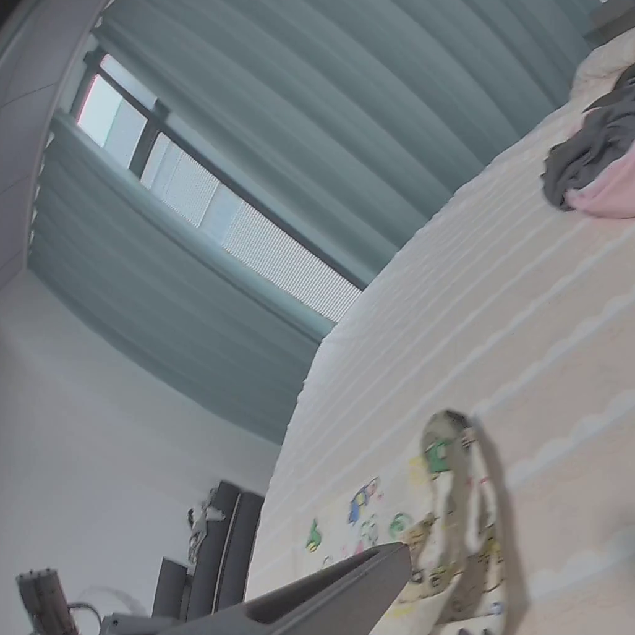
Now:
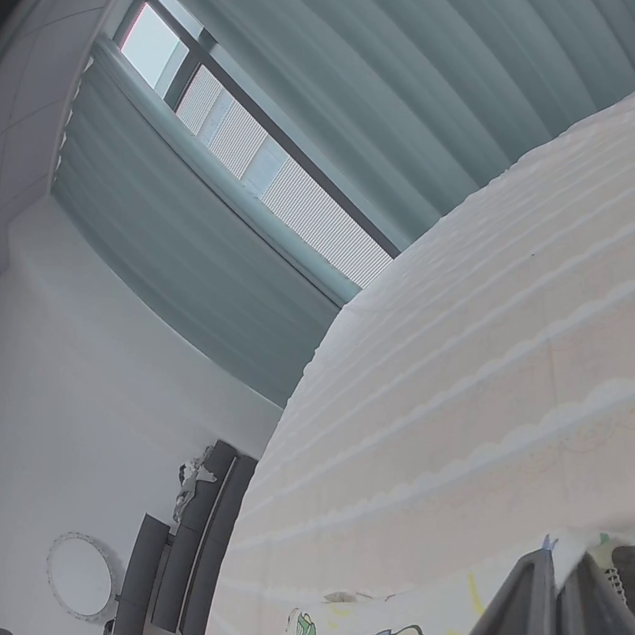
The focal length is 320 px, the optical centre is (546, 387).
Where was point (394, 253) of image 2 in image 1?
[362, 287]
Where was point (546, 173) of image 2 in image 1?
[469, 212]
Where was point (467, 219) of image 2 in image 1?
[416, 255]
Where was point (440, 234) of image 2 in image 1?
[396, 269]
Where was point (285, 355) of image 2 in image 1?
[274, 394]
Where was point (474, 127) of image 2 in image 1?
[415, 167]
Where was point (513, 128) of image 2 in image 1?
[449, 163]
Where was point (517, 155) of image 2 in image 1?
[456, 186]
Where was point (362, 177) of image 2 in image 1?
[323, 224]
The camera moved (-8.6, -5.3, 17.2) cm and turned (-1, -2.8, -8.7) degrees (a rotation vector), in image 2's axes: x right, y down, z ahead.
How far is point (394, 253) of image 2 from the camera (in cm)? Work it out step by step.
Same point in image 1: (362, 287)
Lens distortion: too large to triangulate
Estimated depth ≈ 144.5 cm
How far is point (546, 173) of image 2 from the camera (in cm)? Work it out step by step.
Same point in image 1: (469, 212)
Lens distortion: too large to triangulate
Estimated depth ≈ 54.9 cm
